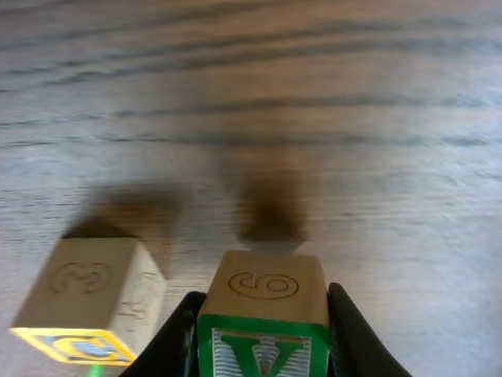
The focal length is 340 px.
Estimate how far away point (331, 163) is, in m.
0.079
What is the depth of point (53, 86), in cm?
6.9
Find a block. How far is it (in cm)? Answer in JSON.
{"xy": [264, 331], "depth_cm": 7.2}
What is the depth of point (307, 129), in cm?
7.3
